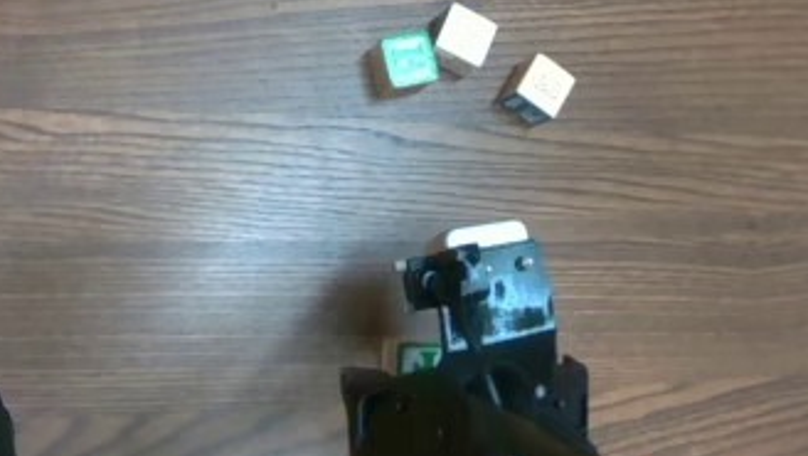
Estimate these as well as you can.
With x increasing rightward in the image, would sorting the list [the green block located at (407, 52), the whitish block located at (540, 85)] by descending x leave it unchanged?

no

To extend this photo's scene beyond the whitish block located at (540, 85), continuing away from the gripper, should I add canvas on the left or right edge?

right

